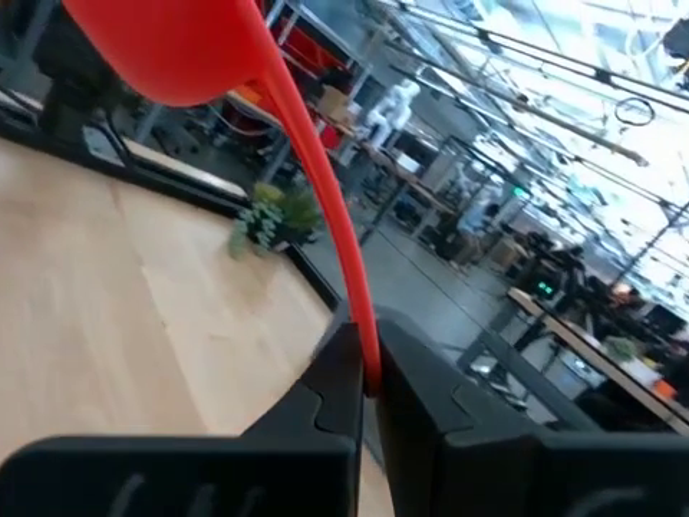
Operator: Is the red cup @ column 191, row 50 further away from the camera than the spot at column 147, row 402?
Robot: no
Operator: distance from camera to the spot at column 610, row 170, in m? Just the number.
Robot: 4.724
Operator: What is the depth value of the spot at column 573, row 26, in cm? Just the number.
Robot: 411.7
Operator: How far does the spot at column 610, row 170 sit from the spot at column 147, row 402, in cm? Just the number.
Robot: 528.3
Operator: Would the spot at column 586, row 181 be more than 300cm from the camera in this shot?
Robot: yes
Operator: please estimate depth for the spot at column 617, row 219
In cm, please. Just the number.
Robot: 474.2
